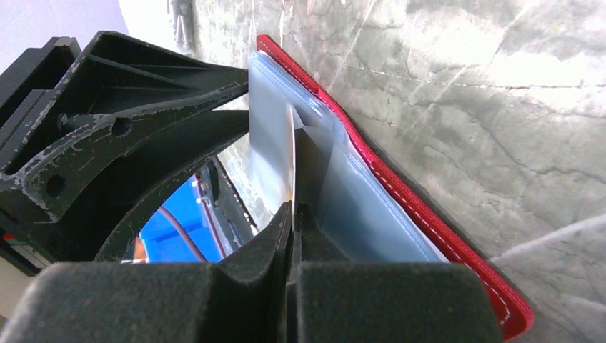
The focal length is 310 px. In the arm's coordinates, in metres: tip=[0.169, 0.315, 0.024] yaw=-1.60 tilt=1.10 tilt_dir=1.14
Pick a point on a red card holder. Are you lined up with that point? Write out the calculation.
Red card holder: pixel (436, 226)
Going straight down, the gripper lands at: (321, 200)
Offset right in the image ≈ 0.066 m
Offset up in the image ≈ 0.032 m (as if seen from straight overhead; perspective puts the point's pixel below the landing spot)
Image right, in the arm's axes = (cos(yaw), sin(yaw)) = (cos(-1.60), sin(-1.60)) = (-0.029, -1.000)
Image up, in the arm's axes = (-sin(yaw), cos(yaw)) = (1.000, -0.029)
Move = offset right × image right + offset up × image up = 0.066 × (-0.029, -1.000) + 0.032 × (1.000, -0.029) = (0.030, -0.067) m
Goal = tip + move = (0.169, 0.315) + (0.030, -0.067) = (0.199, 0.248) m
Distance to move = √(0.030² + (-0.067)²) = 0.073 m
Lined up (within 0.02 m)? 0.073 ≥ 0.02, so no
